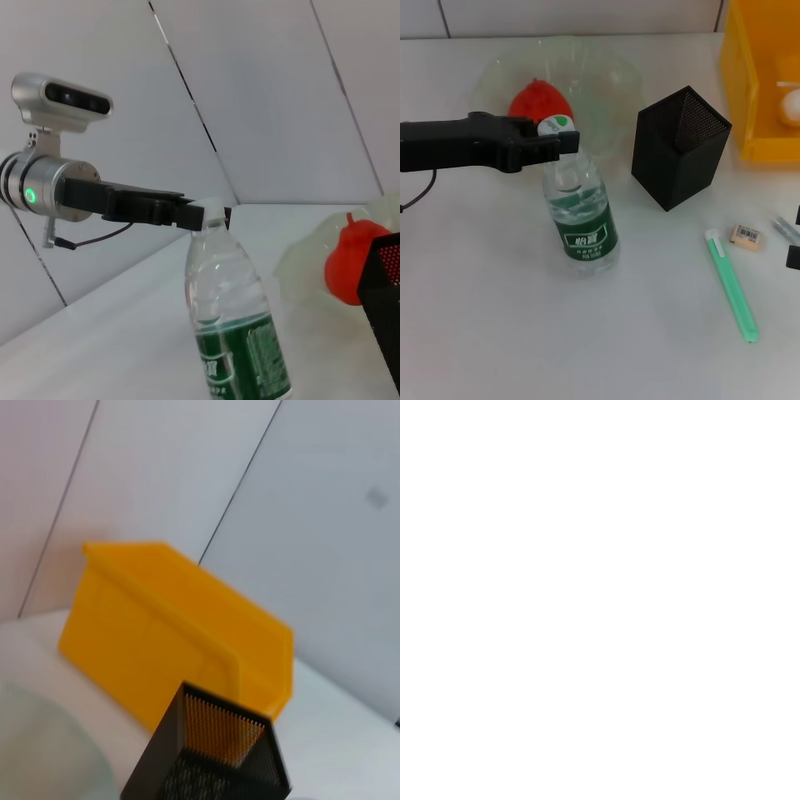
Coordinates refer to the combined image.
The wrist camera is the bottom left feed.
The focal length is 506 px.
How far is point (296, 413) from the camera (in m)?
0.77
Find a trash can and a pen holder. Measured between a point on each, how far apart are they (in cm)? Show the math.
Trash can: pixel (170, 642), depth ≈ 43.3 cm
Pen holder: pixel (212, 758), depth ≈ 29.0 cm
Gap in the image plane ≈ 6.1 cm
Depth gap = 43.3 - 29.0 = 14.3 cm
Straight-line distance = sqrt(gap in the image plane^2 + depth gap^2) = sqrt(6.1^2 + 14.3^2) = 15.5 cm
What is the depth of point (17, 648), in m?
0.49
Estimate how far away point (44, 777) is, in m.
0.33
